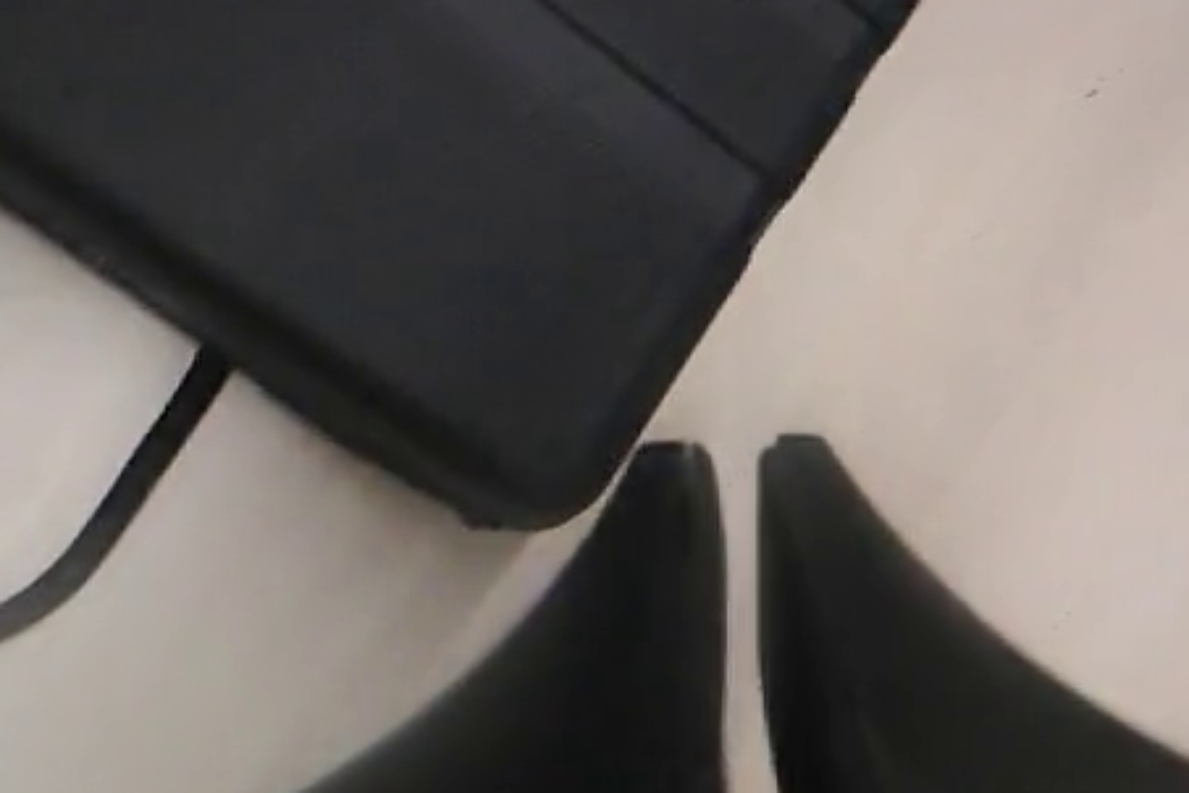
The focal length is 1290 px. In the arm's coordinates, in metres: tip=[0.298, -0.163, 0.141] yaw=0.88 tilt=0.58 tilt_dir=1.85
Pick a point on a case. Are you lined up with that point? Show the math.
Case: pixel (421, 17)
Where the gripper would land: (531, 505)
Offset right in the picture ≈ -0.020 m
Offset up in the picture ≈ 0.079 m
Picture right, in the arm's axes = (cos(yaw), sin(yaw)) = (cos(0.88), sin(0.88)) = (0.637, 0.771)
Picture up, in the arm's axes = (-sin(yaw), cos(yaw)) = (-0.771, 0.637)
Move = offset right × picture right + offset up × picture up = -0.020 × (0.637, 0.771) + 0.079 × (-0.771, 0.637) = (-0.074, 0.035) m
Target = tip + move = (0.298, -0.163) + (-0.074, 0.035) = (0.224, -0.128) m
Distance to move = √((-0.074)² + 0.035²) = 0.082 m
Lined up (within 0.02 m)? 0.082 ≥ 0.02, so no
